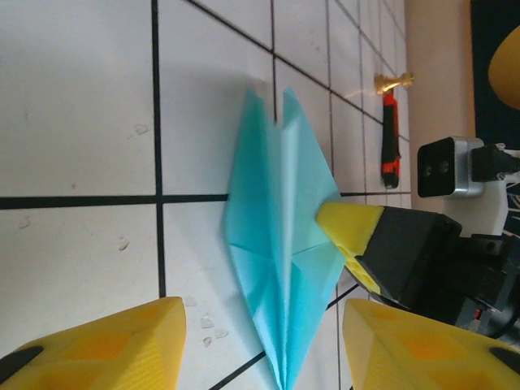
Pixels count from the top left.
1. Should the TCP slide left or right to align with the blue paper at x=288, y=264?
right
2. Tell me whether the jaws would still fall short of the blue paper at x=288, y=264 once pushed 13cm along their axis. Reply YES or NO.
NO
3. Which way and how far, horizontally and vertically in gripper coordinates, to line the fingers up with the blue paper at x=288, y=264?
1.6cm to the right, 5.0cm down
